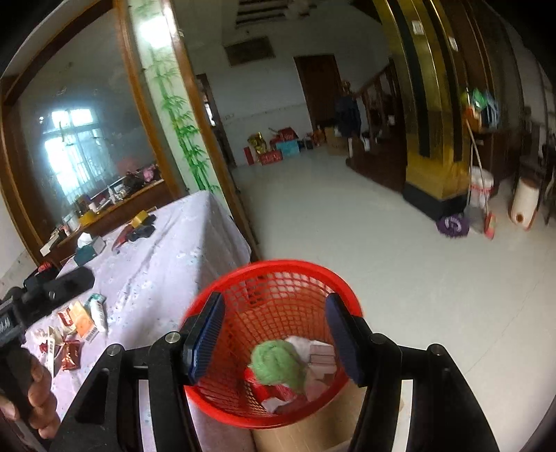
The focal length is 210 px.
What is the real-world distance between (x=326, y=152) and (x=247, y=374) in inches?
151.93

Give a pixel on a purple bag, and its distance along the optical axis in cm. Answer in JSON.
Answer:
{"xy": [451, 225], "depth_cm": 122.7}

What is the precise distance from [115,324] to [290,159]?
12.653 feet

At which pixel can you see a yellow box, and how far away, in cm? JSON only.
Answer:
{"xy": [140, 219], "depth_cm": 65.9}

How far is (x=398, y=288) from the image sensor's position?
1.05 metres

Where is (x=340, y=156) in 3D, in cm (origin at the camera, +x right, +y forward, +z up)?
(107.4, 317.6, 137.0)

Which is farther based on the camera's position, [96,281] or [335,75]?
[335,75]

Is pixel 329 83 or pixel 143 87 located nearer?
pixel 143 87

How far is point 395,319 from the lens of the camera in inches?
35.98

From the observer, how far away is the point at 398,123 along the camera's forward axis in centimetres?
220.6

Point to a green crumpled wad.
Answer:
(276,363)

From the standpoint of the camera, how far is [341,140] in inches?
117.39

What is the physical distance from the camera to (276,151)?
3.83 m

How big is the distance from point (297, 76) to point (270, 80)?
58.3 cm

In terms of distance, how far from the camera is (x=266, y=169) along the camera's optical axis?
11.530ft

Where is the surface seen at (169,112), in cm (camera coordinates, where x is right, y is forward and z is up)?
(-54.4, 87.0, 66.9)

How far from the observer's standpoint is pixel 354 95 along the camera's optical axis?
2.12 m

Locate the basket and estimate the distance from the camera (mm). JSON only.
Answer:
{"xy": [278, 274], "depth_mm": 292}

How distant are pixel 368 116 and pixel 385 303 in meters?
2.46

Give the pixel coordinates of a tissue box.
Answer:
(88, 248)

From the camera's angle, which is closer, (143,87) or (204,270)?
(204,270)

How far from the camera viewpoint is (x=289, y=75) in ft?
11.34
